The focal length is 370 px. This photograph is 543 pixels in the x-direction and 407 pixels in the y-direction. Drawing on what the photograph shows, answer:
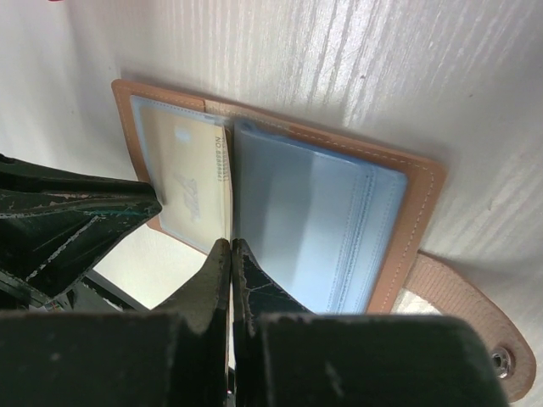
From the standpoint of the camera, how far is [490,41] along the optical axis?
0.346 ft

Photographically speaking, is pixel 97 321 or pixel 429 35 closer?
pixel 97 321

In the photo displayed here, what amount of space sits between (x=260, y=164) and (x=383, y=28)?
0.234 ft

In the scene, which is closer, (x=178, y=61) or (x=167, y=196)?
(x=178, y=61)

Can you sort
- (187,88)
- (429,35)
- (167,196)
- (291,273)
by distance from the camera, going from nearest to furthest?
(429,35) → (187,88) → (291,273) → (167,196)

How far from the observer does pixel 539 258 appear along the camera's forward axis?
0.13 m

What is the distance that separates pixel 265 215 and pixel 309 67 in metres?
0.07

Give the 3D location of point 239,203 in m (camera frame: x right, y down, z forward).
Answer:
(-0.016, 0.000, 0.184)

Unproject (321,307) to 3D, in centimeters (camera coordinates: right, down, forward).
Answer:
(2.5, 5.3, 19.1)

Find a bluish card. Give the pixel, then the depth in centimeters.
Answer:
(310, 220), 16.4 centimeters

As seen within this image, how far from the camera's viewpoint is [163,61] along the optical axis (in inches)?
6.56

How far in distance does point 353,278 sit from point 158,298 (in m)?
0.20

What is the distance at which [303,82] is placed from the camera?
0.14 meters

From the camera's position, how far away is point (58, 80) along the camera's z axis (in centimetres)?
21.6

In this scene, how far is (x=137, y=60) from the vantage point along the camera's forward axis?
6.86 inches

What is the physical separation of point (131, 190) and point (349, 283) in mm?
128

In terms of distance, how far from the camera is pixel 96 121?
21.8 centimetres

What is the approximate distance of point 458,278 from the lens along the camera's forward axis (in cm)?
14.7
